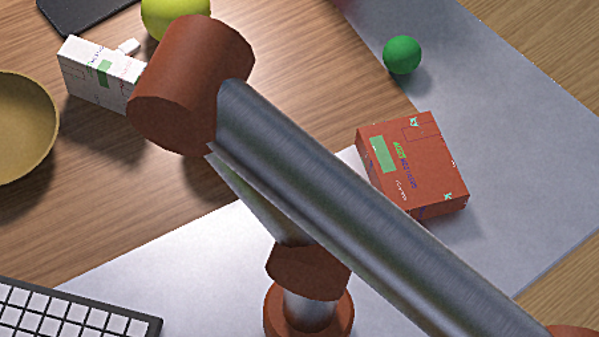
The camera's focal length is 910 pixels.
Question: How far is the ball @ (401, 55) from me, looking through this camera?
Answer: roughly 94.0 cm

Question: nearer the camera? the surface at (545, 19) or the box @ (98, 73)
Answer: the box @ (98, 73)

Question: If you stretched a string from the surface at (295, 158) straight to the box @ (98, 73), how long would it be?
Answer: roughly 40.8 cm

Question: Distance from camera to the surface at (549, 292): does it exceed 100 cm? Answer yes or no.
Answer: yes

Question: Measured from the camera, is the surface at (201, 177) farther than the surface at (231, 130)? Answer yes or no.
Answer: yes

Question: What's the straight distance from the ball @ (401, 55) over to the surface at (201, 177)?
Answer: roughly 23.8 cm

Question: I wonder if the surface at (295, 158) is further away from the camera than the surface at (437, 215). Answer yes or no.
Answer: no

Question: If I'm looking through this camera, how far away is the surface at (231, 238)?
Answer: roughly 86.5 cm

